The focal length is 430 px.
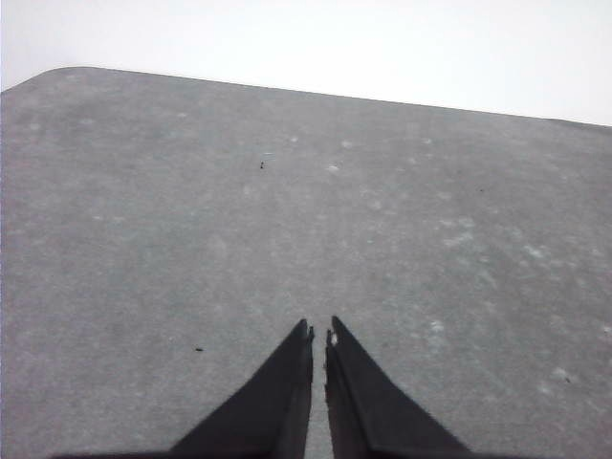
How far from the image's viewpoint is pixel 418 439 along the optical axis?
0.071 m

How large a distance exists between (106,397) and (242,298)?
9.8 centimetres

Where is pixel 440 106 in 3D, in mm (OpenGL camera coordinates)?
(202, 203, -722)

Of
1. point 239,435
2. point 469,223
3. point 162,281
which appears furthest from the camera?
point 469,223

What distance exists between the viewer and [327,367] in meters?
0.105

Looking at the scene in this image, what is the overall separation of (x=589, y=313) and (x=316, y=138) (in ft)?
1.150

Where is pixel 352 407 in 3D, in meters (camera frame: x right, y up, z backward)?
(0.006, -0.033, -0.081)

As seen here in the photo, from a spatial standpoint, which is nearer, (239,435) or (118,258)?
(239,435)

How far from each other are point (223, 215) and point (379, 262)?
0.455 feet

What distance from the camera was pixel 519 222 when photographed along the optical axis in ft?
1.384

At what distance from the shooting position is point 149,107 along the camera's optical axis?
0.568 meters

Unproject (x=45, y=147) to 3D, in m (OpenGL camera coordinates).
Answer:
(-0.275, 0.082, -0.441)

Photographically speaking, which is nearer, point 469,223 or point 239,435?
point 239,435

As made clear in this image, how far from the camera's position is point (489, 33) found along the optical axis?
65.8 cm

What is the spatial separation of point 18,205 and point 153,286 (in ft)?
0.508

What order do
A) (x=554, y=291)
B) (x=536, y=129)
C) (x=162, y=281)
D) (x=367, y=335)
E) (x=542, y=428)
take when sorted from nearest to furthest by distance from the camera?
(x=542, y=428), (x=367, y=335), (x=162, y=281), (x=554, y=291), (x=536, y=129)

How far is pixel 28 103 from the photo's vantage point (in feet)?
1.753

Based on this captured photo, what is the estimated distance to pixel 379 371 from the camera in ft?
0.305

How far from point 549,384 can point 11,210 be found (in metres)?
0.403

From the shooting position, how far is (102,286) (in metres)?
0.287

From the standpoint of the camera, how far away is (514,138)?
2.062ft

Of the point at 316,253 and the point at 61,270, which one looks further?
the point at 316,253

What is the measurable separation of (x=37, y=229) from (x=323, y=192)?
0.793 feet
